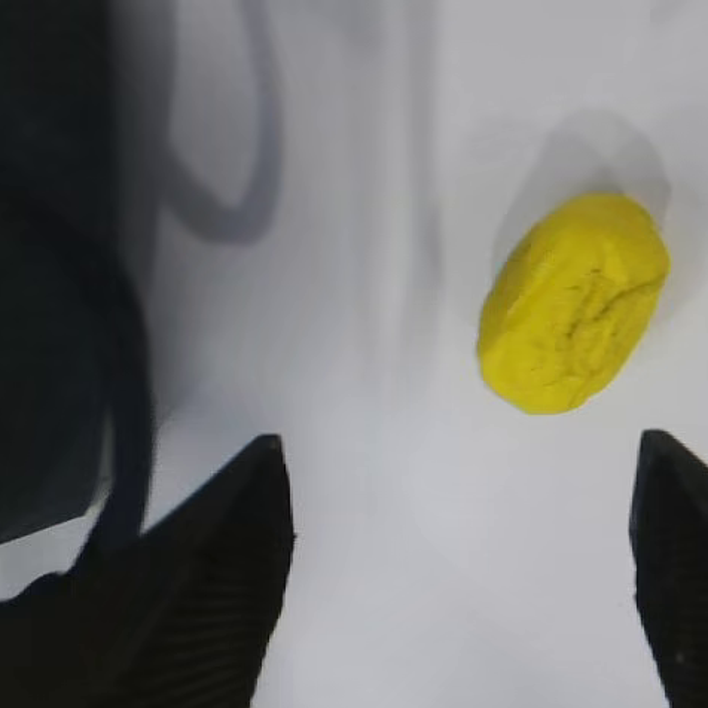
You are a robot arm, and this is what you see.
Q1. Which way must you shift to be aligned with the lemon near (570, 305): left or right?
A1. right

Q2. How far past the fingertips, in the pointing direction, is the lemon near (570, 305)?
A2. roughly 10.0 cm

